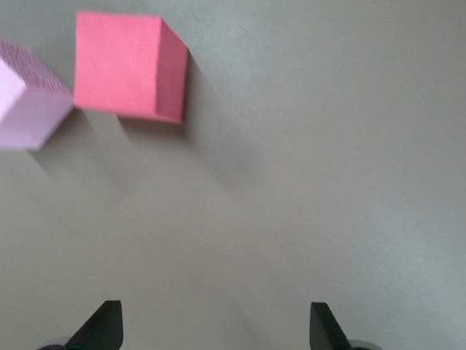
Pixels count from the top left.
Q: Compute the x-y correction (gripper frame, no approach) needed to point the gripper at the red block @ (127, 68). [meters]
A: left by 0.062 m and up by 0.144 m
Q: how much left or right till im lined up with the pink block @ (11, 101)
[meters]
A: left by 0.150 m
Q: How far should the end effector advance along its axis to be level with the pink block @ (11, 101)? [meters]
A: about 0.072 m
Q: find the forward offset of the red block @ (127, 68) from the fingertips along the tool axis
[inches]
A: about 2.4 in
